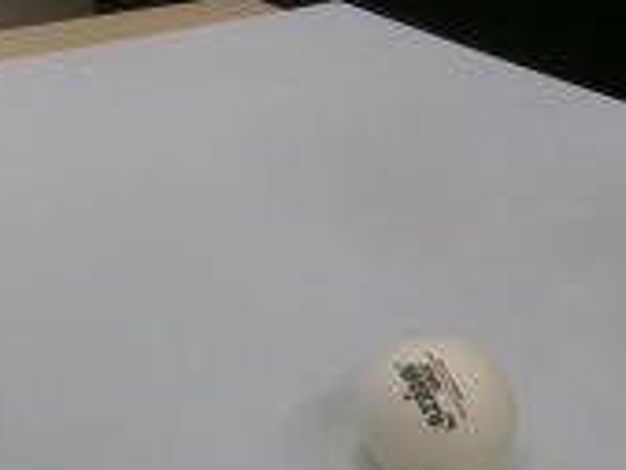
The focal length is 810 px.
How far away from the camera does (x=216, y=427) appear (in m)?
0.224

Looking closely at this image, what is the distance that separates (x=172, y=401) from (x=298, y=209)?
131 millimetres

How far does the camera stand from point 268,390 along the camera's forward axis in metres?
0.242

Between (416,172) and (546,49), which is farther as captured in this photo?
(546,49)

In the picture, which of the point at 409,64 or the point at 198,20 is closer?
the point at 409,64

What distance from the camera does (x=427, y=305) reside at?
29.7cm

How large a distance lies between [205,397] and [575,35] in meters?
0.823

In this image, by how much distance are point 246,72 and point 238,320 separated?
23.8 centimetres

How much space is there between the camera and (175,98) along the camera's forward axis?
16.63 inches

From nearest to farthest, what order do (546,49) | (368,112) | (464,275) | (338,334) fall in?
(338,334), (464,275), (368,112), (546,49)

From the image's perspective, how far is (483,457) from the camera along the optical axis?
0.198m

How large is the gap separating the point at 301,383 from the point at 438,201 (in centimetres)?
14.8

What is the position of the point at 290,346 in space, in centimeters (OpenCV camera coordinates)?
(-0.8, 3.6, 26.2)

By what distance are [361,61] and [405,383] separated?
0.350 metres

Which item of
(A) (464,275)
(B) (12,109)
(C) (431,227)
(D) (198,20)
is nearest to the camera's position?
(A) (464,275)

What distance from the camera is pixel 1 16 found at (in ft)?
5.247

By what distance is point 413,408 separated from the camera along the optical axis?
19.7 cm

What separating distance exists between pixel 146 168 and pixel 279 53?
184mm

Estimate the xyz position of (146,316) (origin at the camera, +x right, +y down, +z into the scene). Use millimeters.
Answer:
(-55, 27, 260)

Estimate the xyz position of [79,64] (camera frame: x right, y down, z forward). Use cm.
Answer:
(-13.2, -9.6, 44.1)

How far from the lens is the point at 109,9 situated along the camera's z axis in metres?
1.394

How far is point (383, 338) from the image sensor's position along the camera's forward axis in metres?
0.275

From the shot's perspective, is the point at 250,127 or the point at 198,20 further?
the point at 198,20
